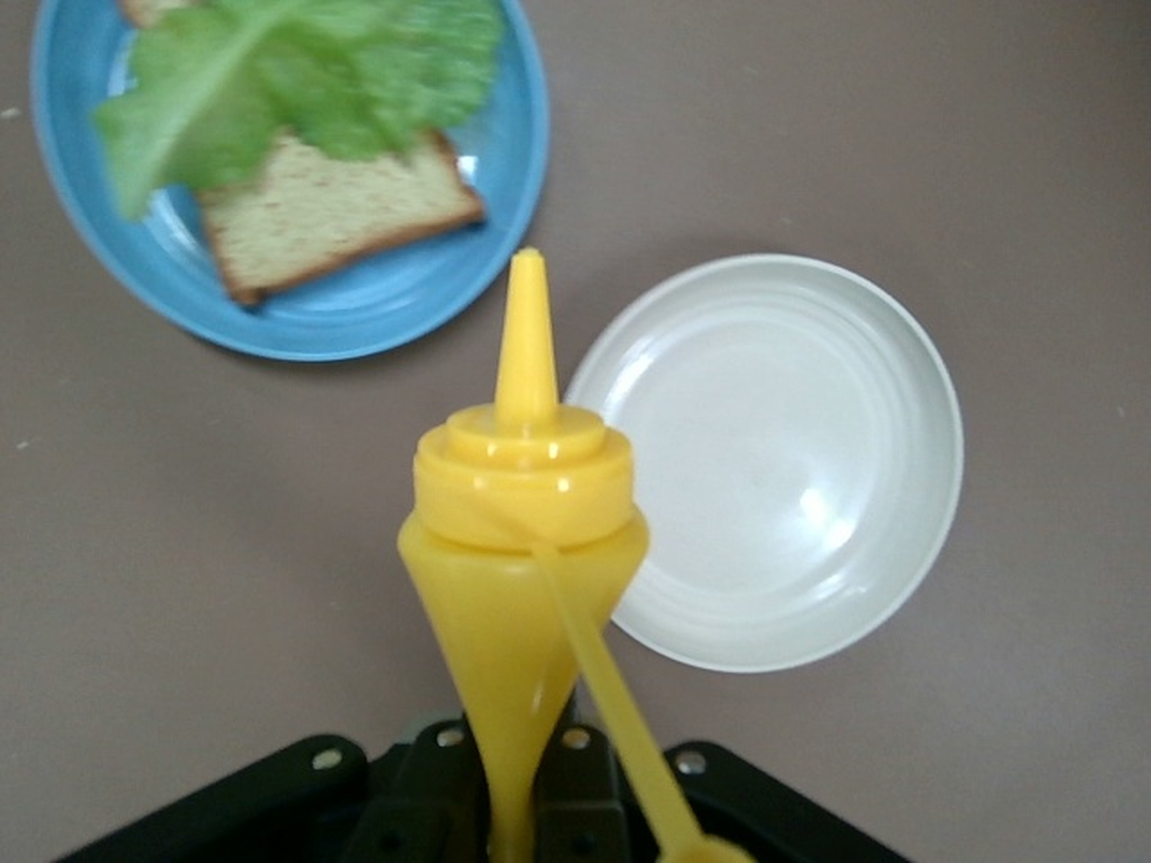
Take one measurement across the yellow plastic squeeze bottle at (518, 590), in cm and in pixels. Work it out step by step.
Real span ≈ 3.9 cm
Opposite edges: (428, 617), (645, 553)
Span in the image = sqrt((645 - 428)^2 + (617 - 553)^2) = 226 px
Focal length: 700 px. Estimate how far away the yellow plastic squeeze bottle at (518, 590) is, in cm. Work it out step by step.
Depth = focal length * real span / span in the image = 700 * 3.9 / 226 = 12.1 cm
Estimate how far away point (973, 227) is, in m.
0.348
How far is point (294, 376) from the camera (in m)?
0.321
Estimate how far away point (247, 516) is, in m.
0.327
